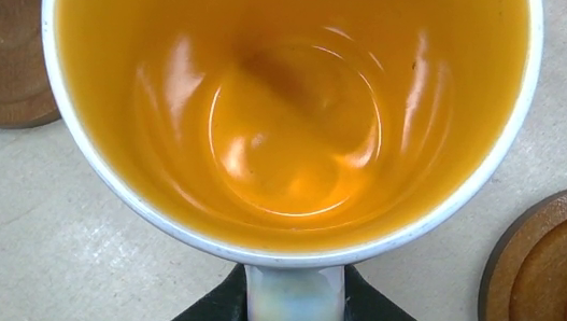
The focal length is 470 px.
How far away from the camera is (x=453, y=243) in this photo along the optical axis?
20.1cm

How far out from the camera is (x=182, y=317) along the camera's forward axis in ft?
0.288

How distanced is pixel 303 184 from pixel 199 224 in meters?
0.066

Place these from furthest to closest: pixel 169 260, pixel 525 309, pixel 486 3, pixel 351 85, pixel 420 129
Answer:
pixel 169 260 → pixel 525 309 → pixel 351 85 → pixel 420 129 → pixel 486 3

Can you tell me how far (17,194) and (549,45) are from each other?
0.251m

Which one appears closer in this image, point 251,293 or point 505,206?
point 251,293

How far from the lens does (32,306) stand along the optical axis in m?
0.215

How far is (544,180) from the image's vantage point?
0.200 m

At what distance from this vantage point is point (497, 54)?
0.089m

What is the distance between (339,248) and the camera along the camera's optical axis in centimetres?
7.6

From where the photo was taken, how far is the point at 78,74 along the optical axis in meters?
0.086

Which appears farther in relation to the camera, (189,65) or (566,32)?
(566,32)

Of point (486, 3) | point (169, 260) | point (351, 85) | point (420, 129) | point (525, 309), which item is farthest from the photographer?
point (169, 260)

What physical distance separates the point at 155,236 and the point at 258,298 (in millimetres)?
132

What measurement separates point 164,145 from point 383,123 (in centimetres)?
6.5

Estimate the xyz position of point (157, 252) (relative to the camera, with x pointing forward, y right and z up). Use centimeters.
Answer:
(21.3, -5.7, -4.2)

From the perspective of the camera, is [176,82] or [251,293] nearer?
[251,293]

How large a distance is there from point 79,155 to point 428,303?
0.173 meters

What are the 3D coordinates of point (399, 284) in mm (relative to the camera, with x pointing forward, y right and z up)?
(201, 51, -55)

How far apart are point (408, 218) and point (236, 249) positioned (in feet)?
0.098

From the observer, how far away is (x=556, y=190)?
0.655 ft

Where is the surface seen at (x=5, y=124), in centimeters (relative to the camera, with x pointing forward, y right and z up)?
(21.5, -12.4, 1.6)

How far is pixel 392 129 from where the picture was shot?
138mm
